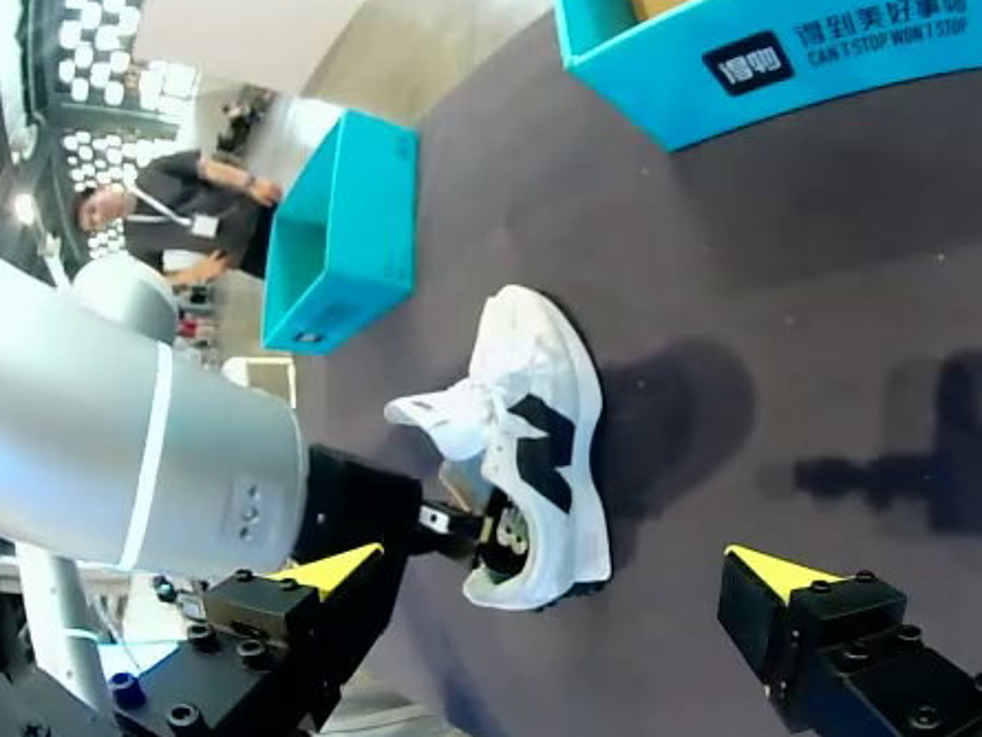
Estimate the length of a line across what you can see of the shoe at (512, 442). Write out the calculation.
Physical size: about 22.5 cm
Edge pixels: (472, 350), (575, 585)
Size in the image = sqrt((575 - 472)^2 + (585 - 350)^2) = 257 px
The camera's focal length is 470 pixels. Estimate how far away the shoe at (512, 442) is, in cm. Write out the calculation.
Distance = focal length * physical size / size in the image = 470 * 22.5 / 257 = 41.1 cm
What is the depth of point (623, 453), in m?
0.391
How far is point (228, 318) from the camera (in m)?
5.526
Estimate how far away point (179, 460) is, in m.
0.122
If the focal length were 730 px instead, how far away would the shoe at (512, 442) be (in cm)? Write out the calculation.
Distance = focal length * physical size / size in the image = 730 * 22.5 / 257 = 63.9 cm
